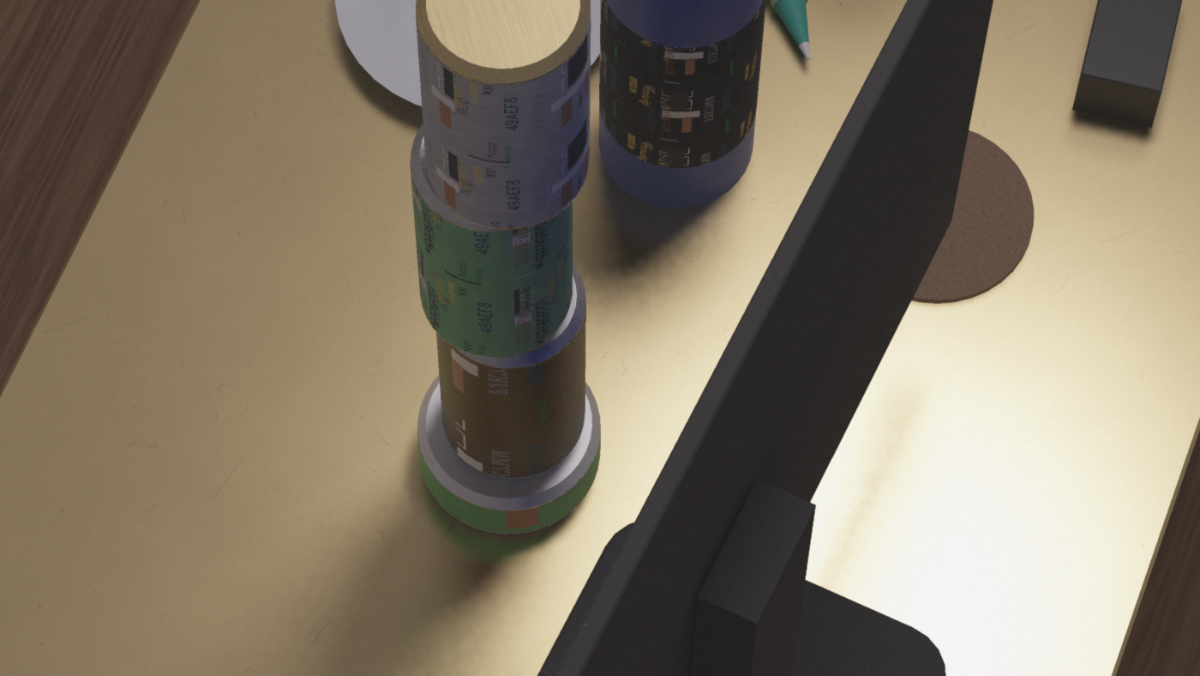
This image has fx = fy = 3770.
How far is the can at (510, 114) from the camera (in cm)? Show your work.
Physical size: about 6.4 cm
Opposite edges: (422, 114), (589, 114)
Size in pixels = 589 - 422 = 167 px
Distance from the camera = focal length * physical size / size in pixels = 3770 * 6.4 / 167 = 144.5 cm
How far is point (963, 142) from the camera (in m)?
1.646
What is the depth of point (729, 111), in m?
1.766
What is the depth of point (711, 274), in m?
1.819
